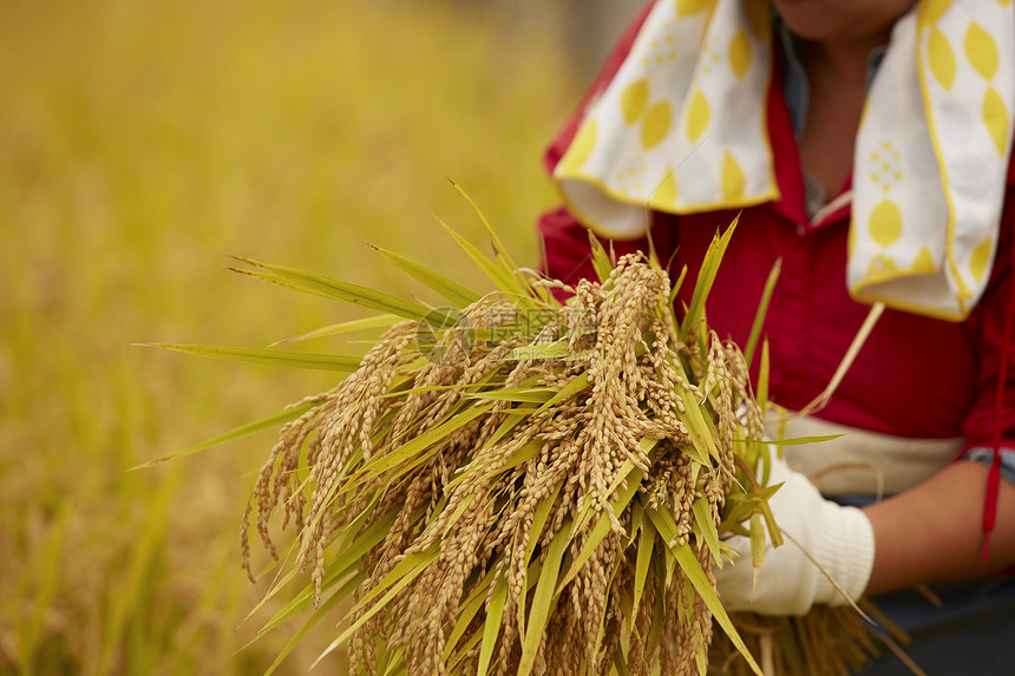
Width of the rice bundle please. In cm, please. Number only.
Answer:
33.8
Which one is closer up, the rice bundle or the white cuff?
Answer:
rice bundle
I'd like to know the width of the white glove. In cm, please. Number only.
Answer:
11.3
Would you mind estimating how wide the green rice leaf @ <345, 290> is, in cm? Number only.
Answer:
1.2
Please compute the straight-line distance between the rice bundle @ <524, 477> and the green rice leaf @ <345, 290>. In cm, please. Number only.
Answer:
17.7
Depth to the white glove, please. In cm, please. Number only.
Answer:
93.8
